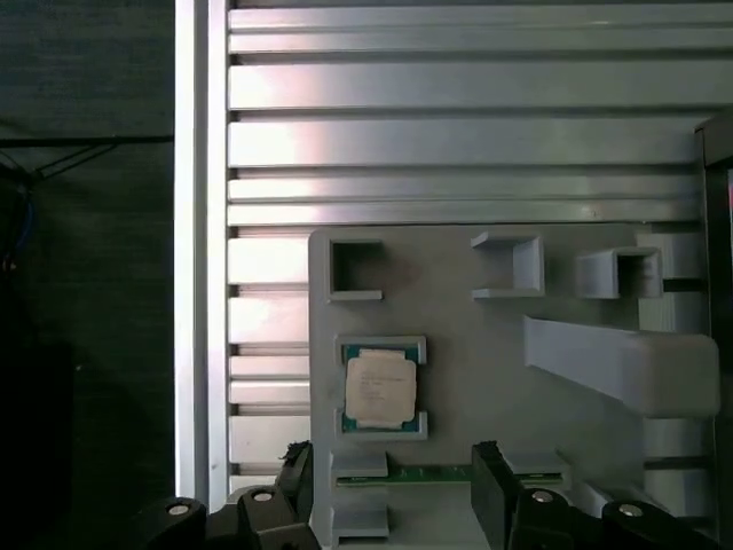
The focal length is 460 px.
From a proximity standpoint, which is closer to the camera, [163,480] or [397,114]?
[397,114]

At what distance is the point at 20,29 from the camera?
1.188 metres

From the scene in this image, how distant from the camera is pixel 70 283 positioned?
1.144m

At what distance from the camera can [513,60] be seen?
311mm

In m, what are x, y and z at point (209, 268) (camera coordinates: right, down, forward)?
(-0.105, -0.007, 0.307)

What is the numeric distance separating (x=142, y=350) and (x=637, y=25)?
116.3 cm

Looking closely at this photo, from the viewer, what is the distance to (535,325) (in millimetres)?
285

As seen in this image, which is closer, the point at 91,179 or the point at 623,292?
the point at 623,292

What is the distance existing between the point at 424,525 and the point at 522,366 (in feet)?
0.400

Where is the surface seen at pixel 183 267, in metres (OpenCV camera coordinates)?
(-0.122, -0.008, 0.307)

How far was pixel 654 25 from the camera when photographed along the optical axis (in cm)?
31.0

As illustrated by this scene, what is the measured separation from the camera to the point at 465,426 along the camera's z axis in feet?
0.970

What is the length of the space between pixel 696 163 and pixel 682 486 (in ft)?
0.711

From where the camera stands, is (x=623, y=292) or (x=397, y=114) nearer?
(x=623, y=292)

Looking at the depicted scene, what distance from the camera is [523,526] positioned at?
0.097 m

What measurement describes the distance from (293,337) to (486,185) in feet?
0.543

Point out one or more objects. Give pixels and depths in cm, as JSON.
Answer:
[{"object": "cpu", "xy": [381, 389], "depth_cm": 28.1}, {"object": "grey tray", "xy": [459, 344], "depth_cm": 29.8}]

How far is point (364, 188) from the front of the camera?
1.012ft
